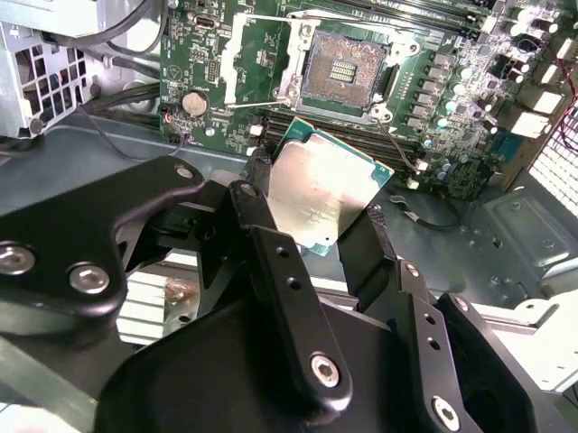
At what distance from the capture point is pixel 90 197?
0.079 meters

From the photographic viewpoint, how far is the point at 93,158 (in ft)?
0.921

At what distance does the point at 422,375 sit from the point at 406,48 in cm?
26.1

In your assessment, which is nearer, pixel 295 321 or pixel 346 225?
pixel 295 321

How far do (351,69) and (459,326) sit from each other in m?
0.227

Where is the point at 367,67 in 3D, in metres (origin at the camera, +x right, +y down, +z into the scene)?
(0.062, -0.115, 0.277)

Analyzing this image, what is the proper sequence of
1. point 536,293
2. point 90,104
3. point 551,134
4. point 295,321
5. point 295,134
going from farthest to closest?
point 90,104 > point 551,134 > point 536,293 > point 295,134 > point 295,321

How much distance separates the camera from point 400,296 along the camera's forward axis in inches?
4.13

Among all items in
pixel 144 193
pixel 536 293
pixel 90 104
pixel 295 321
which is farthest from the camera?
pixel 90 104

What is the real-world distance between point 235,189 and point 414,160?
0.240 metres

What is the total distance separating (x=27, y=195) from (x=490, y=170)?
1.181 ft

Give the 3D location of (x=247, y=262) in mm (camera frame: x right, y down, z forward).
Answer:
(-10, 12, 89)

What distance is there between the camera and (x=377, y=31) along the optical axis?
264 mm

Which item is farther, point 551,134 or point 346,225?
point 551,134

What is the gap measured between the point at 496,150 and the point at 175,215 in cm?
31.0

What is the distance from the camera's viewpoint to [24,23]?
194 mm

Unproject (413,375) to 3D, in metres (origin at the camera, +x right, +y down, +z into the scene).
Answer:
(0.026, 0.034, 0.074)

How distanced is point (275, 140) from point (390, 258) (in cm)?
20.9

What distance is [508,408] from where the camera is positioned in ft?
0.279

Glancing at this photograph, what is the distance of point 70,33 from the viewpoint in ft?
0.643

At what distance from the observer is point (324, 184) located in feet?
0.470

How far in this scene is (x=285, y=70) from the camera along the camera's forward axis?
0.896ft

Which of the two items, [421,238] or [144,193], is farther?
[421,238]
